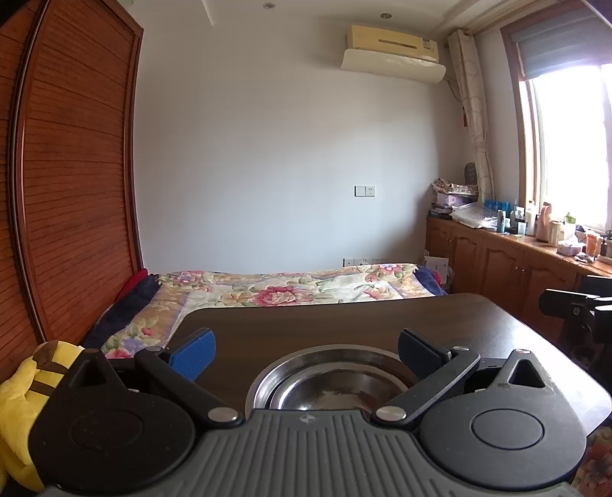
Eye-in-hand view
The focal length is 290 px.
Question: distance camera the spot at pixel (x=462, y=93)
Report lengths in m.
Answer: 1.743 metres

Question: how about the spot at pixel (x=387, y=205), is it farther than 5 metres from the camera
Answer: nope

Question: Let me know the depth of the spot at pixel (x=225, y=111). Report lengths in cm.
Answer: 188.1 centimetres

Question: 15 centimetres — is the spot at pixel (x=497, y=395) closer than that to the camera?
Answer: yep

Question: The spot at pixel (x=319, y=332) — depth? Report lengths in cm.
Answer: 48.8 centimetres

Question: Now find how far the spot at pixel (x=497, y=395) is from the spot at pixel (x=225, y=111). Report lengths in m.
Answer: 2.300 metres

